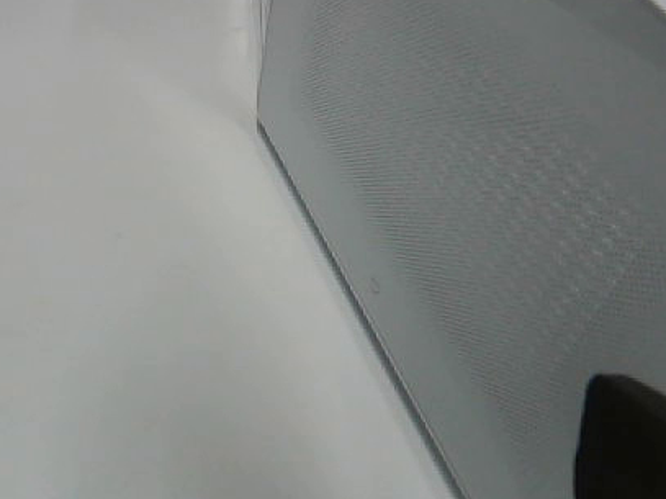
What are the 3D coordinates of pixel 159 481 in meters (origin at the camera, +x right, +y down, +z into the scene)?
(-0.081, 0.108, 0.374)

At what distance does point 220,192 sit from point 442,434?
0.20 metres

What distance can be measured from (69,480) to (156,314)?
3.99 inches

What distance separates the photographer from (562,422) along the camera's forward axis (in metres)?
0.31

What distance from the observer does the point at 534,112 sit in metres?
0.29

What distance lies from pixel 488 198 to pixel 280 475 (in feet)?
0.55

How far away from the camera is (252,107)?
56.6cm

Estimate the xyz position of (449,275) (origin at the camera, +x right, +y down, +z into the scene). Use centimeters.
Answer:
(5.1, 1.1, 36.1)

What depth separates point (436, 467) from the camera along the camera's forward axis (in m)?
0.41

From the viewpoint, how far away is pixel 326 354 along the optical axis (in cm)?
43.8

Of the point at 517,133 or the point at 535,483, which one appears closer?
the point at 517,133

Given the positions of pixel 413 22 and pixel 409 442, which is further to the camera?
pixel 409 442

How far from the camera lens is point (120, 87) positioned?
1.835ft

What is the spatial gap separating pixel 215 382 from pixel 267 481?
2.33 inches

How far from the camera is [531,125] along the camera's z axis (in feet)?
0.95

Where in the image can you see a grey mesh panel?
[508,234]

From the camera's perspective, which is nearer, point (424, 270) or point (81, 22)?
point (424, 270)

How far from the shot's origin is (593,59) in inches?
10.06
